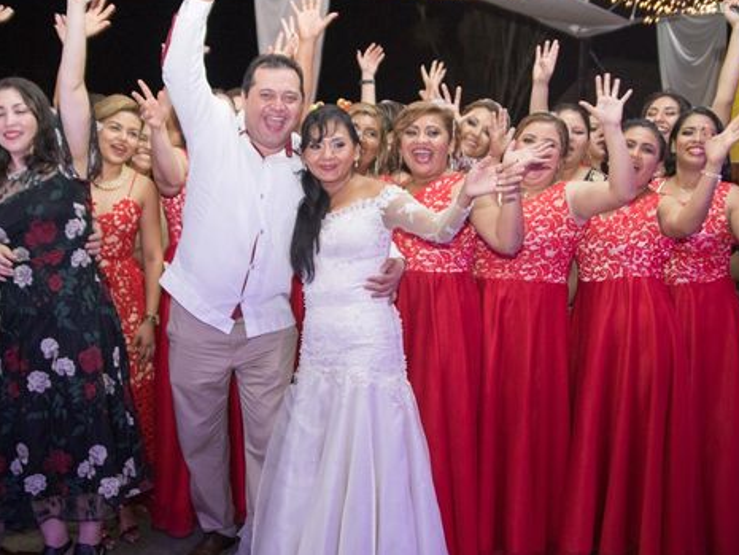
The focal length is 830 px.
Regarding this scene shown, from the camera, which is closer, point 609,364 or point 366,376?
point 366,376

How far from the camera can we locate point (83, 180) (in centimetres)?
282

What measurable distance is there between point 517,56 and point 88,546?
8368 millimetres

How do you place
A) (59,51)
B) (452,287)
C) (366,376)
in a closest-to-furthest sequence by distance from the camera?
(366,376) → (452,287) → (59,51)

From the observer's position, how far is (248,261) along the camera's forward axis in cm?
282

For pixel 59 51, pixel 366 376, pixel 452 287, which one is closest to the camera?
pixel 366 376

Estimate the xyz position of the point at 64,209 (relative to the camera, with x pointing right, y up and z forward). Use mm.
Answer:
(-1015, 227, 2707)

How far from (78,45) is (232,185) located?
0.70m

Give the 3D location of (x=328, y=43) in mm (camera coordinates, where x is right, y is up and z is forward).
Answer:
(-469, 2649, 9341)

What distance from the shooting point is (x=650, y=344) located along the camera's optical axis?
3105mm

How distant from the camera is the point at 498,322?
3080 millimetres

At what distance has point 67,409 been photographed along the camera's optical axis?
2.73 meters

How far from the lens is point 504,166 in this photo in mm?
2487

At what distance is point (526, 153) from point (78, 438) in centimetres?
172

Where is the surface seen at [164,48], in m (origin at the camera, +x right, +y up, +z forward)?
(-0.71, 0.79, 2.81)

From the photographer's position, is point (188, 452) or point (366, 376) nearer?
point (366, 376)

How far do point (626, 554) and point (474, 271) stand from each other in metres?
1.21

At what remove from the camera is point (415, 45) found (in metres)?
9.73

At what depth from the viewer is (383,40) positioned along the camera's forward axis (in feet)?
31.4

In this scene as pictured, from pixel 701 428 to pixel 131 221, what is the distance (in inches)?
93.8

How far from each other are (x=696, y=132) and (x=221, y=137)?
1.87 metres

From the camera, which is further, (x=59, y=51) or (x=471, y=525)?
(x=59, y=51)

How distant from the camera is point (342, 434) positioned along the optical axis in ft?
8.34
